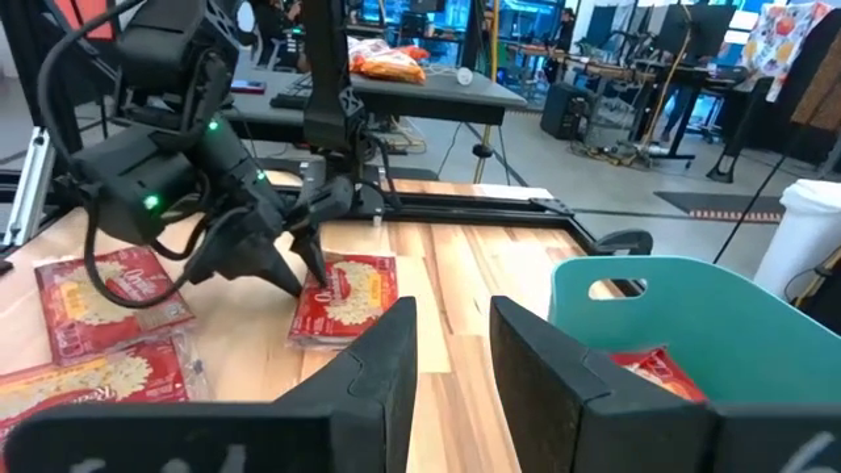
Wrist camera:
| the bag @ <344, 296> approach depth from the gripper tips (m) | 0.299 |
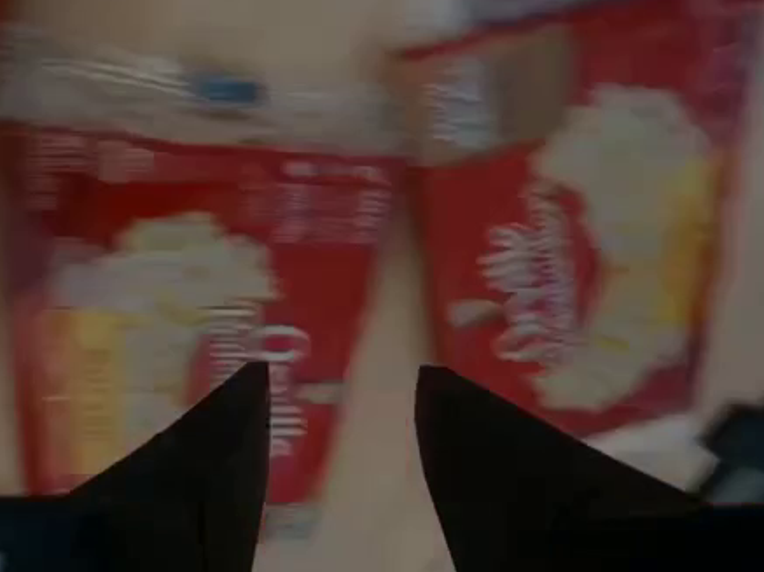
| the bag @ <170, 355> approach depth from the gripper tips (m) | 0.059 |
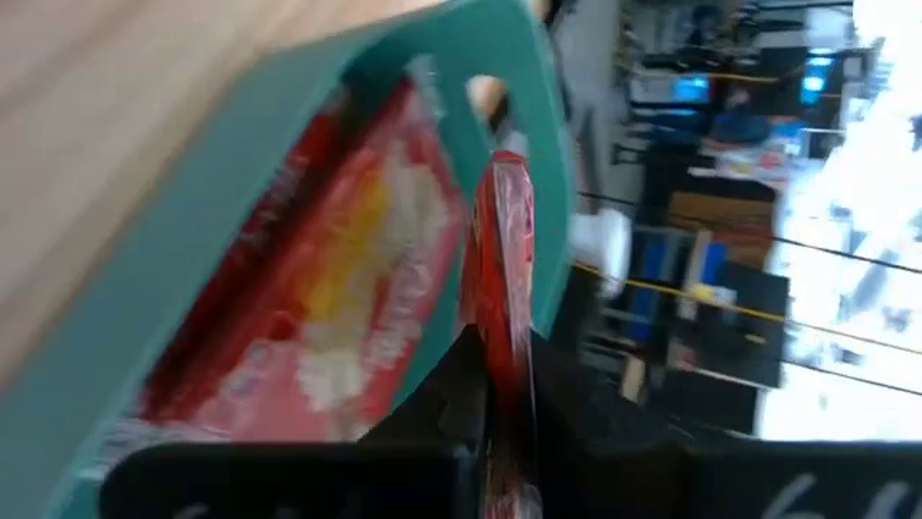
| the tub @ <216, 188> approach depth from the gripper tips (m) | 0.055 |
